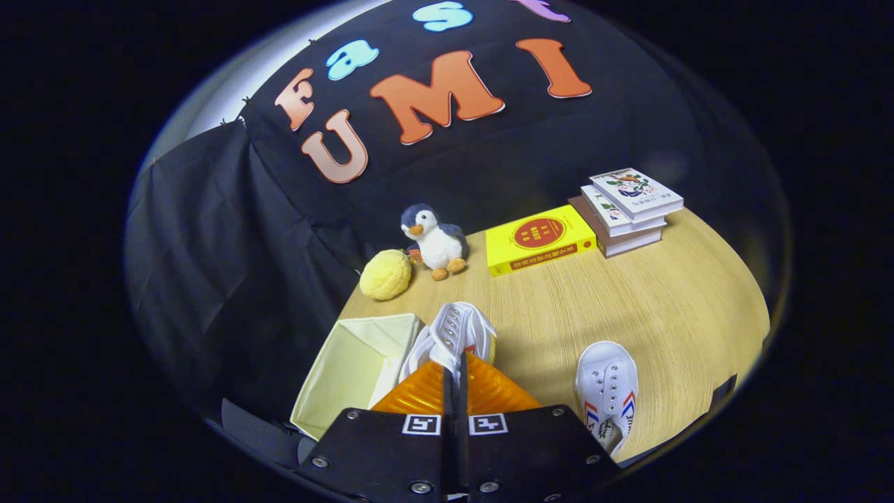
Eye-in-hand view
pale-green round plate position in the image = Not in this picture.
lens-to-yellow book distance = 50.9cm.
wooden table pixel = (629,308)
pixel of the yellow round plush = (385,274)
